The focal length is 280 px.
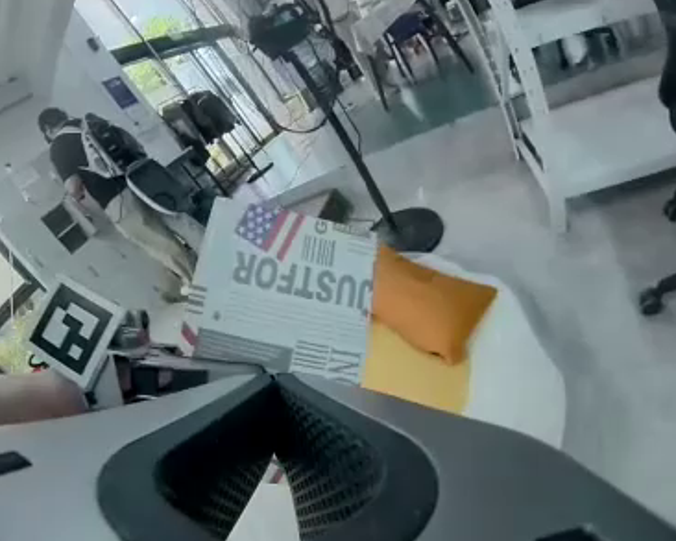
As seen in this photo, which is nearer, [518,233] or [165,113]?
[518,233]

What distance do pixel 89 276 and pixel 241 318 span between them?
260.6 centimetres

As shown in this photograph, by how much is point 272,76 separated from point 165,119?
3564mm

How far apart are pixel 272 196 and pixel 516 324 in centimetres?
185.8

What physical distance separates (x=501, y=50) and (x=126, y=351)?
119.5cm

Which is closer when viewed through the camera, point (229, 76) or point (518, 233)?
point (518, 233)

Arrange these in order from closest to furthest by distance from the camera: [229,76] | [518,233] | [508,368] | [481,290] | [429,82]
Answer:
1. [508,368]
2. [481,290]
3. [518,233]
4. [429,82]
5. [229,76]

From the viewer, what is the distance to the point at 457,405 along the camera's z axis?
540mm

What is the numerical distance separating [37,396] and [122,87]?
13.710ft

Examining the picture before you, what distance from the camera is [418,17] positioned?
7.601 ft

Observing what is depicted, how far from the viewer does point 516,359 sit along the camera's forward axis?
1.793ft

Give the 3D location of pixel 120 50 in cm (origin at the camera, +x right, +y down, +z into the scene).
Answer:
(-306.6, -326.5, 254.0)

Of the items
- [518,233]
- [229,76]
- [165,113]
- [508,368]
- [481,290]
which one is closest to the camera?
[508,368]

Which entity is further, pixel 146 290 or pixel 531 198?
pixel 146 290

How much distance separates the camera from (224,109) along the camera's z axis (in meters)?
3.239

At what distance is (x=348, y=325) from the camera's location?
10.20 inches

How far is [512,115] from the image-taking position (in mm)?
1153

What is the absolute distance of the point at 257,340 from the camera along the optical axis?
235 mm

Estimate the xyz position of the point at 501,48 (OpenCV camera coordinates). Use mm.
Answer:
(577, -689, 719)

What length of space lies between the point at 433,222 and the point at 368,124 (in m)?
1.238

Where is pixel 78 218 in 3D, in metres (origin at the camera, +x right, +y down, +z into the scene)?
(-2.272, -0.413, 1.768)

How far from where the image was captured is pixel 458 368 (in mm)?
587

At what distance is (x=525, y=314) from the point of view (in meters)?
0.595
